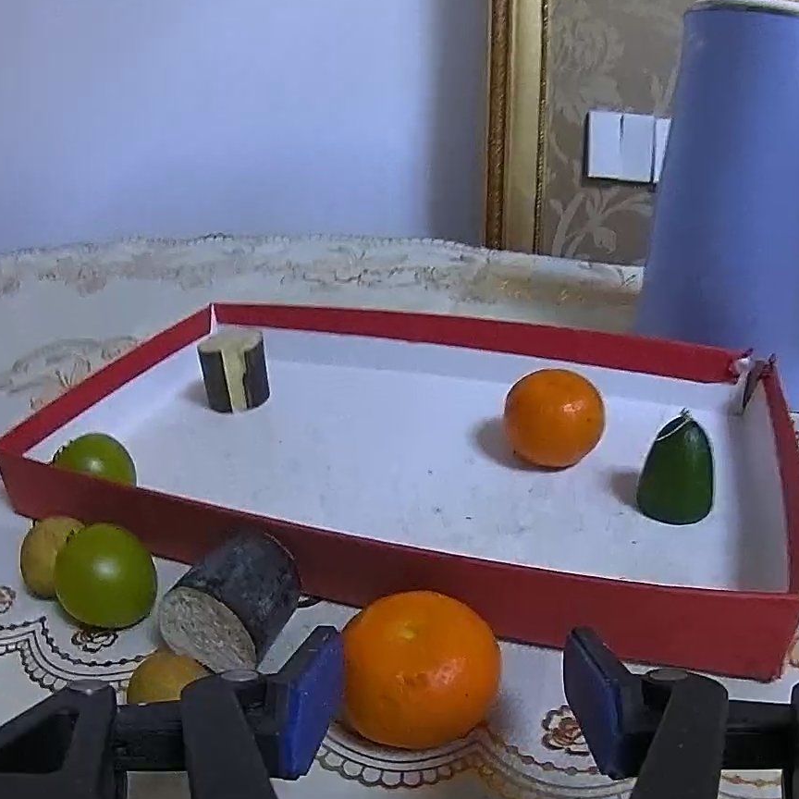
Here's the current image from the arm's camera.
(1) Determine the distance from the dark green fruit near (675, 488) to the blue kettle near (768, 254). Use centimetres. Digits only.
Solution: 16.4
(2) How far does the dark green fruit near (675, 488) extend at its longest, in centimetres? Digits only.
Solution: 4.2
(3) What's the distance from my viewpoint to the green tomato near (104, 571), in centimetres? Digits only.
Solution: 20.0
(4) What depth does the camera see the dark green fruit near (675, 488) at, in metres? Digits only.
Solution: 0.259
